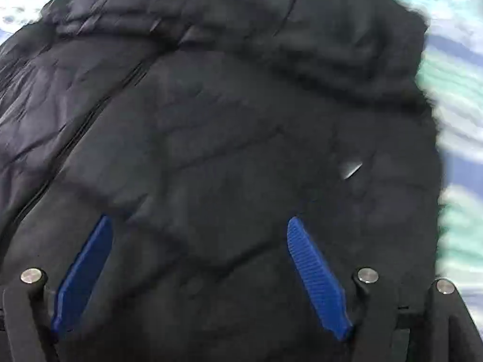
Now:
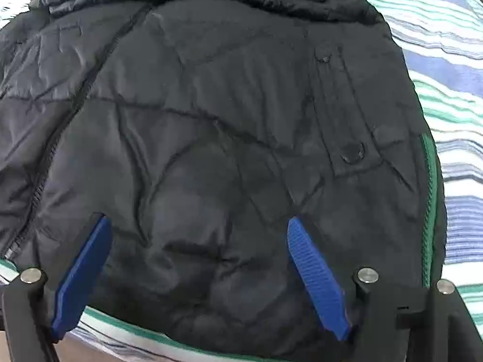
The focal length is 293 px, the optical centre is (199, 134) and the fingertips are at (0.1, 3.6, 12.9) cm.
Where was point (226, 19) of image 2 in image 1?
[243, 99]
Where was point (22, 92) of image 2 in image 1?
[2, 145]
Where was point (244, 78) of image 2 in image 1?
[242, 199]
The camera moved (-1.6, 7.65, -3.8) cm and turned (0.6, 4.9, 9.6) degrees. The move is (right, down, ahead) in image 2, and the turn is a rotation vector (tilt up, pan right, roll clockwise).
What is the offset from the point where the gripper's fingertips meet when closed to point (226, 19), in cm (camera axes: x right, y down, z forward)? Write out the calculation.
Same point in image 1: (243, 99)
Lens distortion: too large to triangulate
Depth ≈ 24.7 cm
Right of the camera ≈ 2.4 cm
Down from the camera ≈ -10.3 cm
Offset = (right, down, depth) - fingertips = (2.4, -10.3, 24.7) - (0.1, 3.6, 12.9) = (2.3, -13.9, 11.8) cm
Between the fingers? no
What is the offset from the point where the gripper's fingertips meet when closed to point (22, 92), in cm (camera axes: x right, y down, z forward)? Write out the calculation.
Same point in image 1: (2, 145)
Lens distortion: too large to triangulate
Depth ≈ 21.7 cm
Right of the camera ≈ -15.3 cm
Down from the camera ≈ -3.6 cm
Offset = (right, down, depth) - fingertips = (-15.3, -3.6, 21.7) - (0.1, 3.6, 12.9) = (-15.4, -7.2, 8.8) cm
Between the fingers? no
